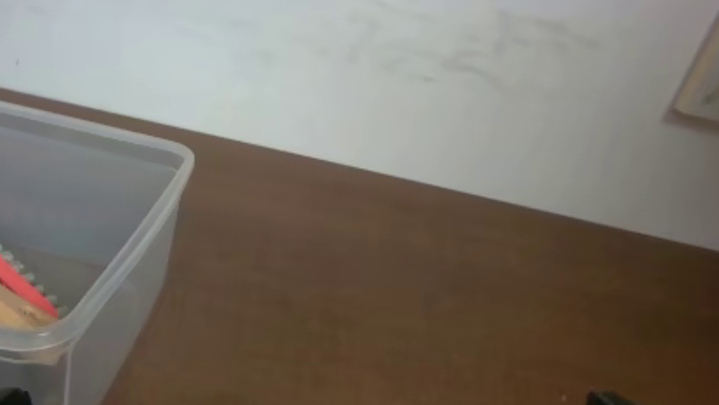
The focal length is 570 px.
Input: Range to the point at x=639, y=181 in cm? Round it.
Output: 65
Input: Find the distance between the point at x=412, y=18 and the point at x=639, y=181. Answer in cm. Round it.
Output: 31
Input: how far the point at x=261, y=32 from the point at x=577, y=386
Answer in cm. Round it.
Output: 43
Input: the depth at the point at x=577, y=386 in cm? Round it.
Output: 40
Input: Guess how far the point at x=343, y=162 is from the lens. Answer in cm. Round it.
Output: 64
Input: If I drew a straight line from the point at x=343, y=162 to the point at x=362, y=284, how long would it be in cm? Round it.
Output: 23
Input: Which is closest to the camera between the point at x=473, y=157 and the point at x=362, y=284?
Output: point at x=362, y=284
